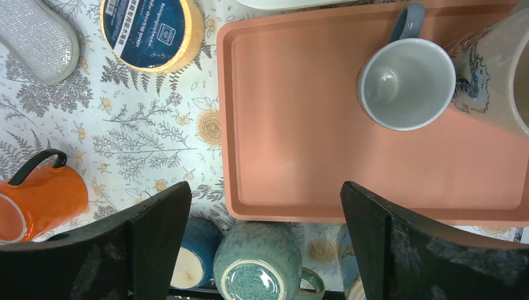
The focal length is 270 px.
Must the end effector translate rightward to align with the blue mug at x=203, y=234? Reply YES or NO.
NO
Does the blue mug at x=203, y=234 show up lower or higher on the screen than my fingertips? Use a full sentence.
In the picture, the blue mug at x=203, y=234 appears lower than the fingertips.
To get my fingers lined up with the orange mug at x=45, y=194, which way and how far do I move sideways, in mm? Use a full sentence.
The sideways correction needed to align the end effector with the orange mug at x=45, y=194 is 286mm left.
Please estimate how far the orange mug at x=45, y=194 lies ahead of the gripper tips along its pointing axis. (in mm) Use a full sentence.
Along where the gripper points, the separation between its tips and the orange mug at x=45, y=194 is 98mm.
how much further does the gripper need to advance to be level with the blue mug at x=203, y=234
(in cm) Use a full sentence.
For the fingertips to be even with the blue mug at x=203, y=234, the arm must advance 6.2cm.
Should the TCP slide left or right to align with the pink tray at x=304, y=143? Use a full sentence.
The pink tray at x=304, y=143 is positioned to the gripper's right.
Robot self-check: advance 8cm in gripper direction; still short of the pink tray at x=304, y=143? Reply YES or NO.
YES
